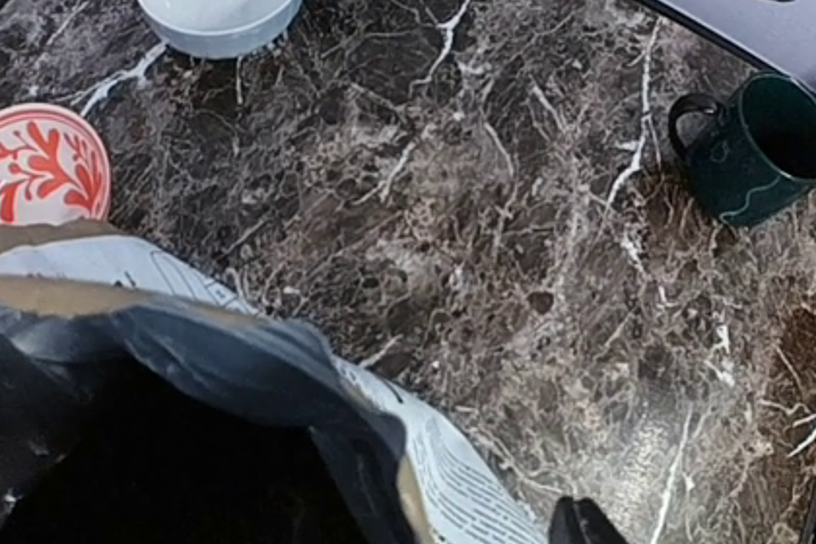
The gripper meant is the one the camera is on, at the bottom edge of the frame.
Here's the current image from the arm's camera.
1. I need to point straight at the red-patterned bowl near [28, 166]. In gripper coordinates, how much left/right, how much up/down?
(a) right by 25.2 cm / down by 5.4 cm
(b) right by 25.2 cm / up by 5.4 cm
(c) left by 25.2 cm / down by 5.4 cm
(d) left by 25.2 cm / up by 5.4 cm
c
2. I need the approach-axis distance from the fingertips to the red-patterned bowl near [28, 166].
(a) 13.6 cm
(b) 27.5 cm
b
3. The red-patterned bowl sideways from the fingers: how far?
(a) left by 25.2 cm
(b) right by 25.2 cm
a
